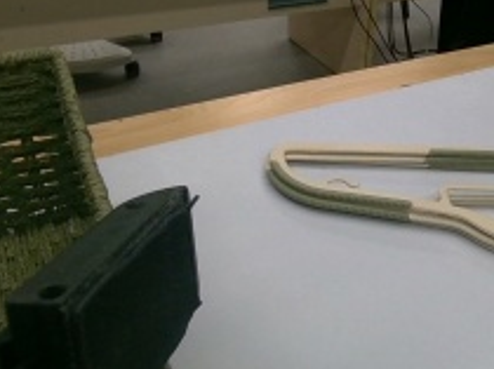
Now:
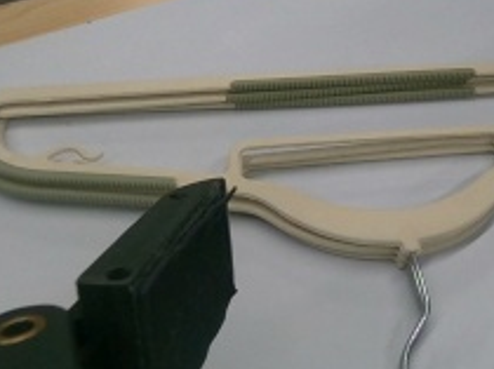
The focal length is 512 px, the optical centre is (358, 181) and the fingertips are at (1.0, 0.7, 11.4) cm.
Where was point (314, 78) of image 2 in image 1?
[483, 151]
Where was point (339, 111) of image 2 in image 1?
out of view
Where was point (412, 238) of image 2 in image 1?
out of view
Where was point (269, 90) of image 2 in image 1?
[454, 156]
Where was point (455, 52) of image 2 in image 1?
out of view
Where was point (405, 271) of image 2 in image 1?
out of view
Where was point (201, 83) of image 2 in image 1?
[410, 149]
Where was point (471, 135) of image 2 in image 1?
out of view
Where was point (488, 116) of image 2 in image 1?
out of view
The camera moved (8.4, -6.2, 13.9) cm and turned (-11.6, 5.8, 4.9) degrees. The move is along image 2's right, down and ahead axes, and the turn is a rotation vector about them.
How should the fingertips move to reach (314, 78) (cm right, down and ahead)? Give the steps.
Same point in image 1: (483, 151)
Lens distortion: small
Corrected for the turn = (483, 151) rotated by (11.6, -5.8, -4.9) degrees = (425, 37)
Disparity in x = 425 − 314 = 111 px
Pixels from centre = 425 − 358 = 67 px
Depth = (focal length × move right − pixels from centre × move ahead) / disparity = (512 × 8.4 − 67 × 13.9) / 111 = (4300.8 − 931.3) / 111 = 3369.5 / 111 = 30.4 cm
Right of the camera = (x − centre x) × depth / focal length = (314 − 358) × 30.4 / 512 = -2.6 cm
Down from the camera = (y − centre y) × depth / focal length = (78 − 181) × 30.4 / 512 = -6.1 cm
From the fingertips = (right, down, depth) − fingertips = (-2.6, -6.1, 30.4) − (1.0, 0.7, 11.4) = (-3.6, -6.8, 19.0) cm
Between the fingers? no
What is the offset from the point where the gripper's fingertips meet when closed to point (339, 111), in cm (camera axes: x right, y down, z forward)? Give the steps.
Same point in image 1: out of view, so can't triangulate
Depth ≈ 30.7 cm
Right of the camera = (x − centre x) × depth / focal length = (339 − 358) × 30.7 / 512 = -1.1 cm
Down from the camera = (y − centre y) × depth / focal length = (111 − 181) × 30.7 / 512 = -4.2 cm
From the fingertips = (right, down, depth) − fingertips = (-1.1, -4.2, 30.7) − (1.0, 0.7, 11.4) = (-2.1, -4.9, 19.3) cm
Between the fingers? no
